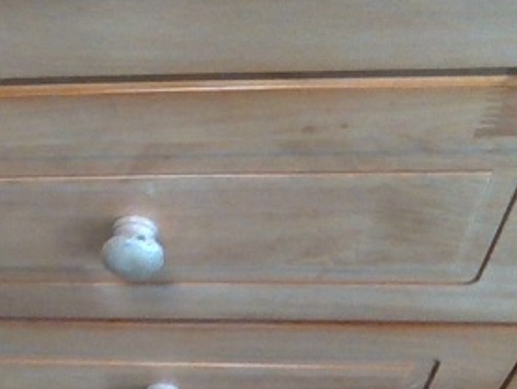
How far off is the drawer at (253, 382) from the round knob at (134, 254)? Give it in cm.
Looks like 15.2 centimetres.
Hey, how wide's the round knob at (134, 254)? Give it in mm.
Just about 23 millimetres.
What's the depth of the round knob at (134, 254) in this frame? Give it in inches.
Around 11.3 inches.
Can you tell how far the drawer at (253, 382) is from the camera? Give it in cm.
The depth is 40.9 centimetres.
